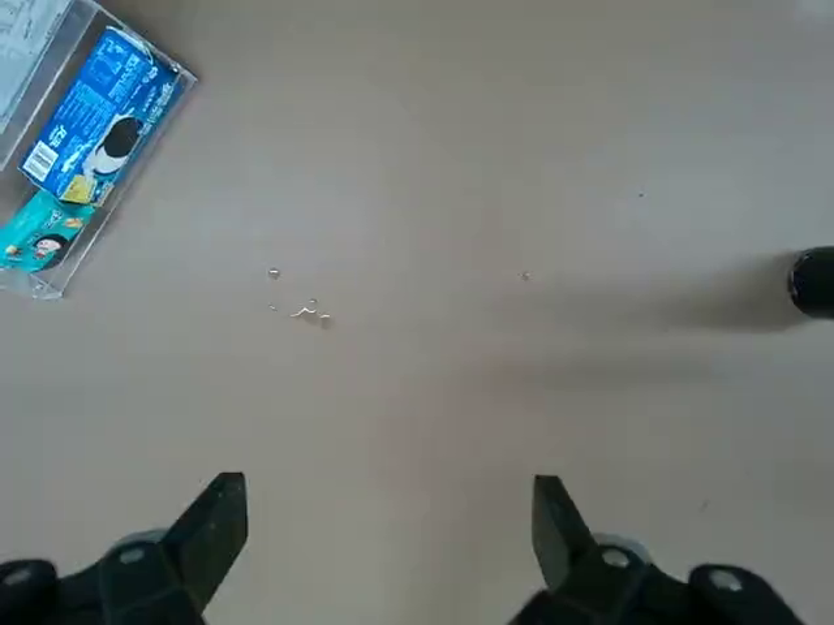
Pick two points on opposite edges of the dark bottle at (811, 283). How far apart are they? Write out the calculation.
Actual size ≈ 7.7 cm
Edge pixels: (811, 249), (811, 315)
Apparent size = 315 − 249 = 66 px
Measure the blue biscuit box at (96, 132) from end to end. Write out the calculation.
Actual size ≈ 17.9 cm
Edge pixels: (56, 196), (149, 50)
Apparent size = √((149 − 56)² + (196 − 50)²) = 173 px
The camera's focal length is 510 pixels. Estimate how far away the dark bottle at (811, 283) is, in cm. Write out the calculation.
Distance from the camera = focal length × actual size / apparent size = 510 × 7.7 / 66 = 59.5 cm
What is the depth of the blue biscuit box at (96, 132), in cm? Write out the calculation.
Distance from the camera = focal length × actual size / apparent size = 510 × 17.9 / 173 = 52.8 cm
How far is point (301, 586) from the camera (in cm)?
65.3
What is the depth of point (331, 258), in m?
0.597
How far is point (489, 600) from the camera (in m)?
0.652
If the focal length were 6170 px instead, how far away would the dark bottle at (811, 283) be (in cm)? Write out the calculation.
Distance from the camera = focal length × actual size / apparent size = 6170 × 7.7 / 66 = 719.8 cm
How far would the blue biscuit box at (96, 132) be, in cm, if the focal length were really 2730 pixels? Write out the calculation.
Distance from the camera = focal length × actual size / apparent size = 2730 × 17.9 / 173 = 282.5 cm
